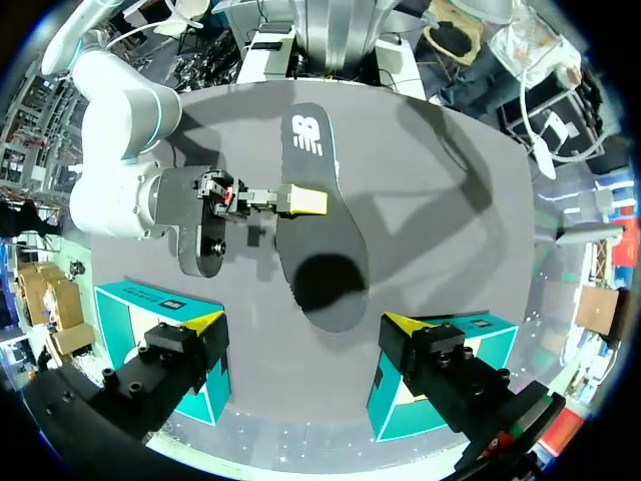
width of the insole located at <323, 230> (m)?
Maybe 0.077 meters.
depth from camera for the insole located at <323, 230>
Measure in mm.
I'd say 212 millimeters.
